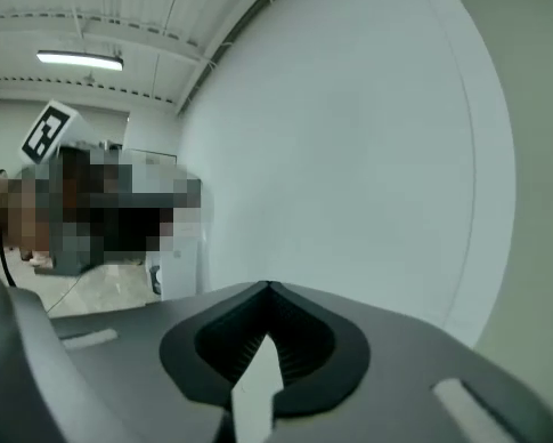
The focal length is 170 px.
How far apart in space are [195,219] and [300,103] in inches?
47.45

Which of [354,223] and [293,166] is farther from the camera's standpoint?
[293,166]

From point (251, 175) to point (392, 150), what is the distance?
2.128 feet

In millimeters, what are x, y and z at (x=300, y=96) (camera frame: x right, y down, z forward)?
(96, -493, 573)

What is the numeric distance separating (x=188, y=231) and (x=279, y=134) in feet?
3.57

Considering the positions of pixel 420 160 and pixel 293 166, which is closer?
pixel 420 160

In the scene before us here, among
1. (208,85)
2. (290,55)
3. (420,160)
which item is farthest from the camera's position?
(208,85)

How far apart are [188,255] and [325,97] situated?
56.07 inches

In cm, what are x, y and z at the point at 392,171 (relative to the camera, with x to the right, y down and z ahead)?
(28.8, -11.6, 36.5)

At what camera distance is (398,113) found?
32.9 centimetres

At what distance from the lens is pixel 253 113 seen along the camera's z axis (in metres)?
0.83

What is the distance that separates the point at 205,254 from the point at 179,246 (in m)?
0.22

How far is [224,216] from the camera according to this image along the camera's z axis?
1098mm

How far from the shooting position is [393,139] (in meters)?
0.35

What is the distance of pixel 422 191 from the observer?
31.7 centimetres

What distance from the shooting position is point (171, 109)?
2.75 meters

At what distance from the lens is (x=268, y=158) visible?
0.74 metres

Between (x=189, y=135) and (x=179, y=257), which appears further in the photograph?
(x=189, y=135)

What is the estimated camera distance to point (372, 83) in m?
0.36

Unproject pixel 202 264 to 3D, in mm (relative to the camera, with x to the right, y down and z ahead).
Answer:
(-639, 380, 1429)

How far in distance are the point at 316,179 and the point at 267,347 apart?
2.533ft

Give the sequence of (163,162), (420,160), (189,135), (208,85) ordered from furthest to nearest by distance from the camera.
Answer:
1. (163,162)
2. (189,135)
3. (208,85)
4. (420,160)

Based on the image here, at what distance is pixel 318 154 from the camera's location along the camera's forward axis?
53.2cm
